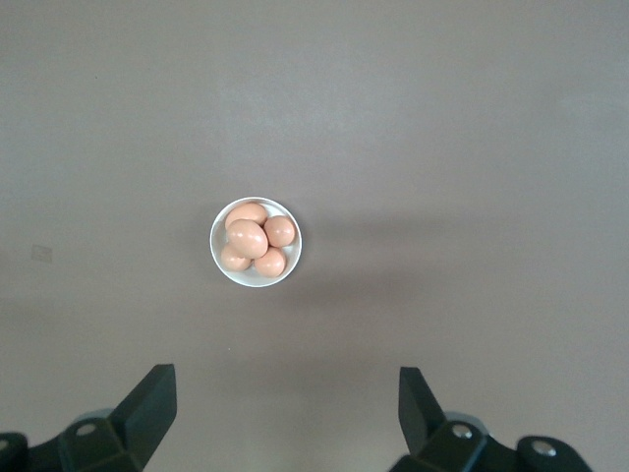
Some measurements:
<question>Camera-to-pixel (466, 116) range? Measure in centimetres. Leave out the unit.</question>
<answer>50.5</answer>
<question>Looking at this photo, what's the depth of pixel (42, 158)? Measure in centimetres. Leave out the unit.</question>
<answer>52.2</answer>
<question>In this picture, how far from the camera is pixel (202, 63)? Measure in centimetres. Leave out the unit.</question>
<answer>49.7</answer>
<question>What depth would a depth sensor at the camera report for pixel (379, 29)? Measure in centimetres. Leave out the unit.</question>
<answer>48.7</answer>
